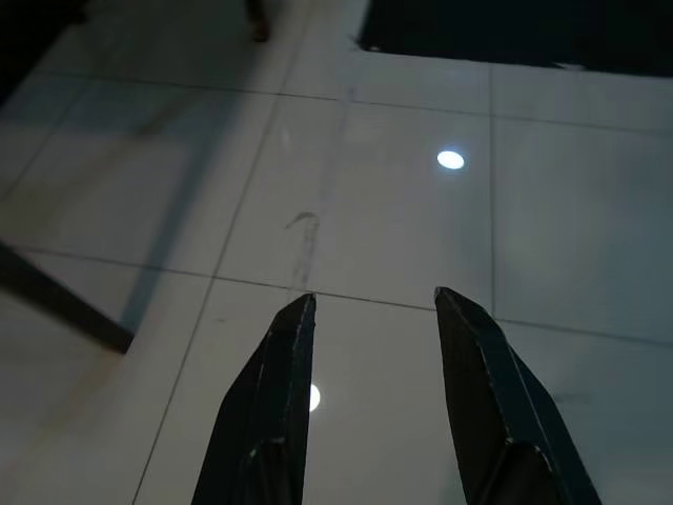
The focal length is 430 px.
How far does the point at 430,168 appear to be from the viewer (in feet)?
3.20

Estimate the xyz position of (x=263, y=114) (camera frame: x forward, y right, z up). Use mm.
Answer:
(1083, -204, 348)

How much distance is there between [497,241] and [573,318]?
0.670 feet

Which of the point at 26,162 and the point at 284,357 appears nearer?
the point at 284,357

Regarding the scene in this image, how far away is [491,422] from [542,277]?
86.4 centimetres

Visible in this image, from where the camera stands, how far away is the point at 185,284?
2.808 feet

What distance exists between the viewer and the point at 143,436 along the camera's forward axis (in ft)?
2.39

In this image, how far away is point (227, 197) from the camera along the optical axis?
95.4 cm

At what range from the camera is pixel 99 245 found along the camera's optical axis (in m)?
0.90

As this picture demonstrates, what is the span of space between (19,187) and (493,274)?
3.507 feet

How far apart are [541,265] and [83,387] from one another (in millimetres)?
904

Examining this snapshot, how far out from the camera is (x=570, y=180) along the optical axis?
94.8 cm

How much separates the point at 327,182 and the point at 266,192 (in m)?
0.14

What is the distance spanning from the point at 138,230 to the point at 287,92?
0.52 metres

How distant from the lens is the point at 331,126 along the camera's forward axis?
1.05 m

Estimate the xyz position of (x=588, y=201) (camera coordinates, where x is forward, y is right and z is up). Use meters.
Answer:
(0.923, 0.527, 0.108)

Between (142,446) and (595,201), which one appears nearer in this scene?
(142,446)

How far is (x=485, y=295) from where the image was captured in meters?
0.84

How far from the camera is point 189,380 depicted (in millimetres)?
770

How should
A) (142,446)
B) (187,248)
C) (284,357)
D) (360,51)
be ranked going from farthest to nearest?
(360,51) → (187,248) → (142,446) → (284,357)

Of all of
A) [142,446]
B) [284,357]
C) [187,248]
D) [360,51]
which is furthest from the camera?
[360,51]

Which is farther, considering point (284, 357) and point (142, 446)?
point (142, 446)

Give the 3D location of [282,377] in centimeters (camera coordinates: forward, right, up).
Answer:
(7.8, -1.1, -2.3)
